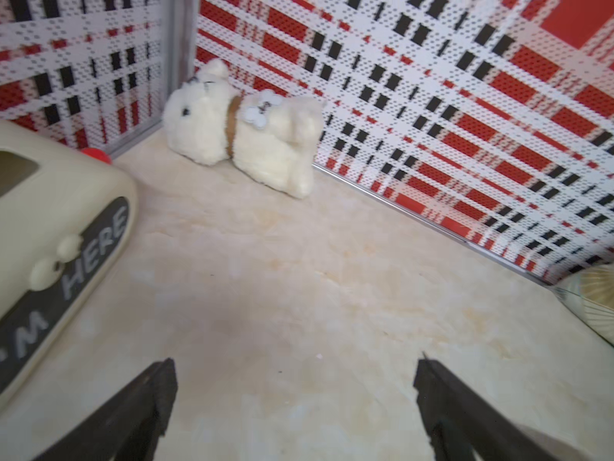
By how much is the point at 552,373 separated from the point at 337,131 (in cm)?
50.3

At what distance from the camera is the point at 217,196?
35.6 cm

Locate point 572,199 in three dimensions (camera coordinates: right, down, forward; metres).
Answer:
(0.502, -0.055, 0.517)

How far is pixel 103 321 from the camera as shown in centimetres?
21.6

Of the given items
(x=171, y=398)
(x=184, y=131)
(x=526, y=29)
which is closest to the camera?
(x=171, y=398)

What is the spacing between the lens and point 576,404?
389 millimetres

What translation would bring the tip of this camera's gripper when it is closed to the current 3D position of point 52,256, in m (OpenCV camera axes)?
(-0.154, -0.035, 0.057)

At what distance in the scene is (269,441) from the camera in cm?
21.6

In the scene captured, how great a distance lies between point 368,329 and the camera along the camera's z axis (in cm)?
32.3

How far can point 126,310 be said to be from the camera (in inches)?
9.00

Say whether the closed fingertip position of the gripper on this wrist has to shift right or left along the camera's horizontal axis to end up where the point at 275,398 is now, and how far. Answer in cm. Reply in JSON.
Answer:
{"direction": "left", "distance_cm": 2.4}

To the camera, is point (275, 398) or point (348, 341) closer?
point (275, 398)

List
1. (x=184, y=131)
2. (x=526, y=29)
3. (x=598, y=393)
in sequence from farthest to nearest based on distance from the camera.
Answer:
(x=598, y=393) > (x=526, y=29) > (x=184, y=131)

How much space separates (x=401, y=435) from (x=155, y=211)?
0.349 meters

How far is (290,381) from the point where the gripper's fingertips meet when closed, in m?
0.178

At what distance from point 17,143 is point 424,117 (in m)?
0.527

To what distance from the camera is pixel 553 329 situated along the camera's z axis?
48.2cm

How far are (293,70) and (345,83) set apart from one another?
9.5 cm

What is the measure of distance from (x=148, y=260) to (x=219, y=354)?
0.389ft

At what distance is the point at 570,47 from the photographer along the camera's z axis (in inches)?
14.73

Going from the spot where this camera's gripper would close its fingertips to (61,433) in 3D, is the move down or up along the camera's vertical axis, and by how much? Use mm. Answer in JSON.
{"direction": "down", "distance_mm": 81}

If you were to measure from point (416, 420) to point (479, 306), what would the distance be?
0.785 feet

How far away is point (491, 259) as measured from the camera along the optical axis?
0.548 m

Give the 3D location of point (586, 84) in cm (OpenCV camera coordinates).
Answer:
(40.8, -20.1, 39.9)

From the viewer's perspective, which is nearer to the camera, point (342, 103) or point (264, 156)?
point (264, 156)

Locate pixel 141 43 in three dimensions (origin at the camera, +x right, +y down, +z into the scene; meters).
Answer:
(-0.256, -0.270, 0.383)

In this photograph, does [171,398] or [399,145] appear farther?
[399,145]
